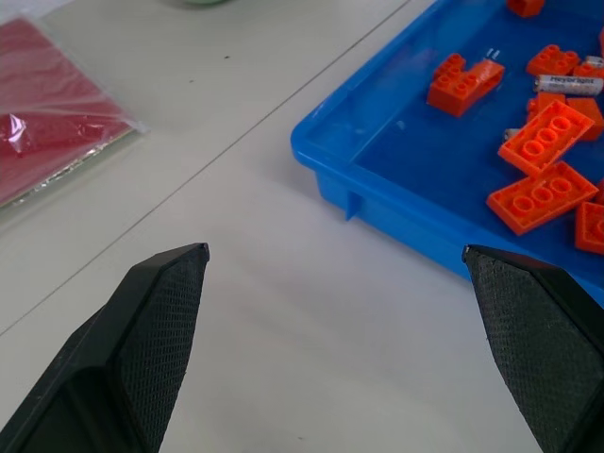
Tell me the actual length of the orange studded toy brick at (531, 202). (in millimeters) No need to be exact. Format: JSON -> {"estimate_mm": 60}
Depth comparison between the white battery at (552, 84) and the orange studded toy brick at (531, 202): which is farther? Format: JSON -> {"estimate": "white battery"}
